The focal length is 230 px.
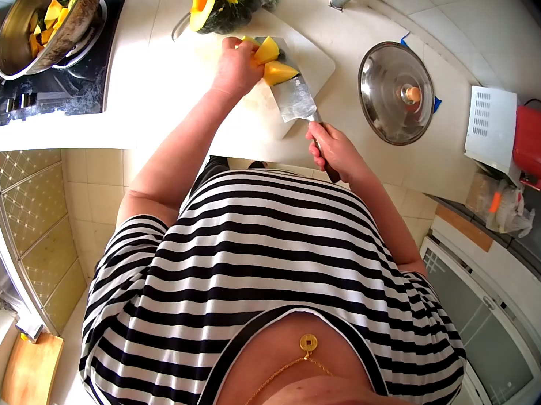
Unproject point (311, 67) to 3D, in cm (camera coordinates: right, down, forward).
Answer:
(10.8, -32.8, 47.0)

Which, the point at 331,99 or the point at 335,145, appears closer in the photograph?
the point at 335,145

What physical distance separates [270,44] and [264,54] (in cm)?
2.5

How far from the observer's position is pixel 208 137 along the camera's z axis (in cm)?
31.9

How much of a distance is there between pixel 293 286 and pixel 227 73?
1.015 ft

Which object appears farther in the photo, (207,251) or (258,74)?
(258,74)

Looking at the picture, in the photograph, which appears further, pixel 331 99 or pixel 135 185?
pixel 331 99

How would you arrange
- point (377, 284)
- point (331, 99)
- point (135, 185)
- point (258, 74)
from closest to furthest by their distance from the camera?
1. point (377, 284)
2. point (135, 185)
3. point (258, 74)
4. point (331, 99)

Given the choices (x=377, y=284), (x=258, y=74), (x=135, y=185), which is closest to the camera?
(x=377, y=284)

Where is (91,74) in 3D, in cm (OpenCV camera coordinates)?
(-43.2, -32.9, 35.3)

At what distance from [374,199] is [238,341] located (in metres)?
0.302

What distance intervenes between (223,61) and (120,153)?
1.152m

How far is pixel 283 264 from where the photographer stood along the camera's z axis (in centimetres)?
19.0

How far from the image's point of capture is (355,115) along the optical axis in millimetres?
548

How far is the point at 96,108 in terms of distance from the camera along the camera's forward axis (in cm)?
39.4

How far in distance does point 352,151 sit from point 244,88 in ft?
0.651

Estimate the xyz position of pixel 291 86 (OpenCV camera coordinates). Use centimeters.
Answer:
(4.2, -21.3, 37.4)

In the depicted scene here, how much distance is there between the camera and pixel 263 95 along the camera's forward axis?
0.477 metres

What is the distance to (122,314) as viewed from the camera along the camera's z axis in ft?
0.444

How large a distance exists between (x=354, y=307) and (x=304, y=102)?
0.340 m

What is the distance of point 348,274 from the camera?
0.187 meters

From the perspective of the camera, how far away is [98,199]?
1171 mm

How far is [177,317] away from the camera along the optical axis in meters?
0.138
